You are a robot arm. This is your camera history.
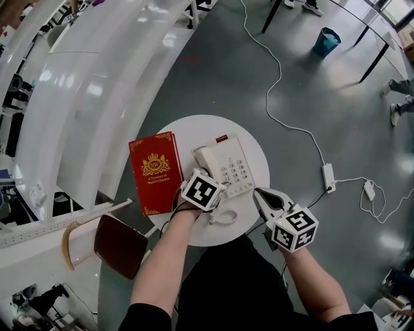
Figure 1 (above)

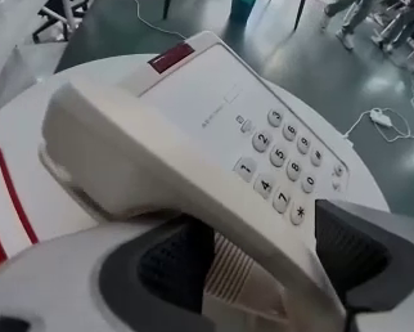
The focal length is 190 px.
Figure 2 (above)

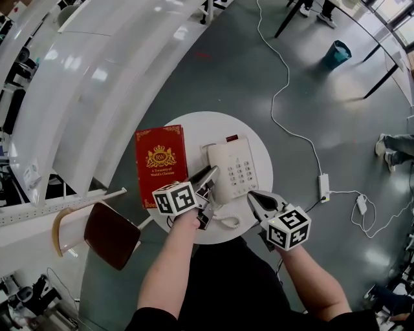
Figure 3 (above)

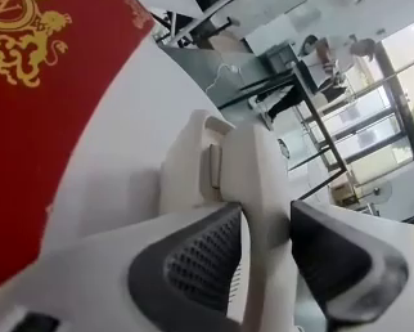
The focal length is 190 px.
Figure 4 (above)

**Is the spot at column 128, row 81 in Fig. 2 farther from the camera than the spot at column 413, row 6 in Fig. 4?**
No

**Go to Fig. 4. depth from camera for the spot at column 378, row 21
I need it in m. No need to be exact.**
2.31

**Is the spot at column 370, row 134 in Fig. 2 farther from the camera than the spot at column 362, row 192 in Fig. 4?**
No

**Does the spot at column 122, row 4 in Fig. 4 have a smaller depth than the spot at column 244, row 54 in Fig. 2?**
Yes

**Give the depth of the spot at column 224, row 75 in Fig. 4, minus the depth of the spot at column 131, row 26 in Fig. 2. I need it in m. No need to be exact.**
0.81

